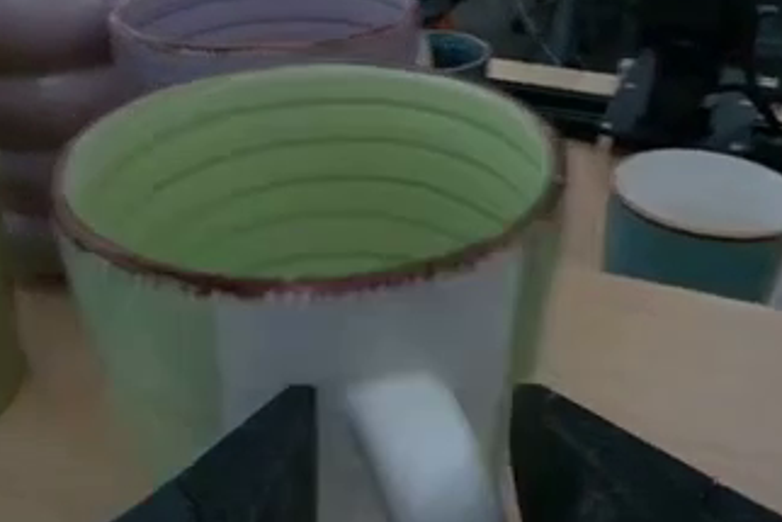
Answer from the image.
Taking x to grow rightward, would the offset dx = x_object - x_centre for the ribbed lavender mug at pixel (258,15) be negative or positive? negative
In standard pixel coordinates, does the ribbed lavender mug at pixel (258,15) have a smaller x-coordinate than the teal-sided mug at pixel (717,229)? yes
